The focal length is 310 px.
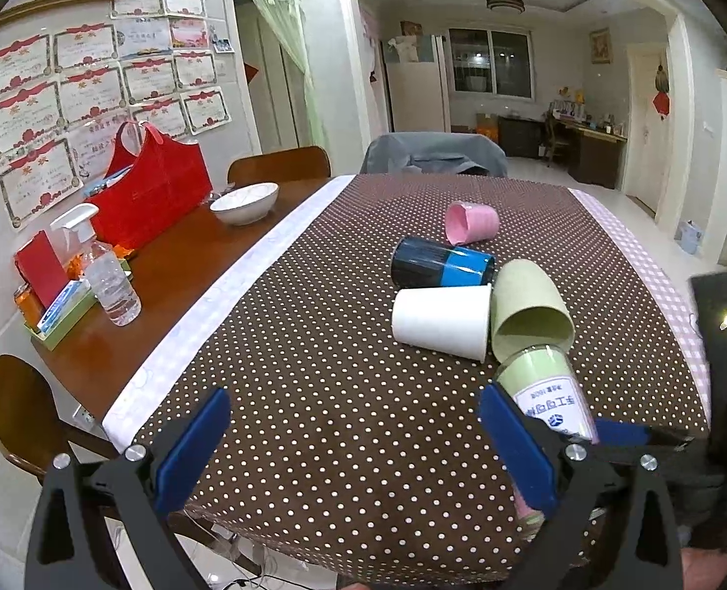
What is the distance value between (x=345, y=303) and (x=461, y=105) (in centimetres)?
501.3

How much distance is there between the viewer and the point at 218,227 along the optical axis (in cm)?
65.7

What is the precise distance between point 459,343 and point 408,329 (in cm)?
4.9

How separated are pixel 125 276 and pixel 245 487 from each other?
40.3cm

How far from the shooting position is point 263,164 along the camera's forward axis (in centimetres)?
102.5

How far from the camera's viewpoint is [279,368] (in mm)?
294

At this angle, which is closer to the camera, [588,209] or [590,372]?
[590,372]

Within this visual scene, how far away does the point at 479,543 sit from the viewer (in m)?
0.142

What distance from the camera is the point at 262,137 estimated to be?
2.123 m

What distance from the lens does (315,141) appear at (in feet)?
7.105

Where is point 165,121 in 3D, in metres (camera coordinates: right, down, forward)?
(-0.749, -0.674, 0.842)

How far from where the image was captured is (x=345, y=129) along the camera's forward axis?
2160mm

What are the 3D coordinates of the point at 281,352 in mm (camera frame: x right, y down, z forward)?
(-87, 62, 314)

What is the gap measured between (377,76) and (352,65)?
0.945 metres

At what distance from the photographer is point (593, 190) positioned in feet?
8.711

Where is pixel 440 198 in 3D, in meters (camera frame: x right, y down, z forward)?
(0.165, -0.207, 0.616)

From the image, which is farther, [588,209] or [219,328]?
[588,209]

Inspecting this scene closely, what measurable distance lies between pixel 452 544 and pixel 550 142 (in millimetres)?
4680

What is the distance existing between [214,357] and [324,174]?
83.0cm

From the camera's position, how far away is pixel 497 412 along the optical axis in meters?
0.095

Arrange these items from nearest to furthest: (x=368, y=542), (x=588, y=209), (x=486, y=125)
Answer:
(x=368, y=542), (x=588, y=209), (x=486, y=125)

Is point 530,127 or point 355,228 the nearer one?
point 355,228

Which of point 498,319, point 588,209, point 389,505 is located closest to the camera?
point 389,505
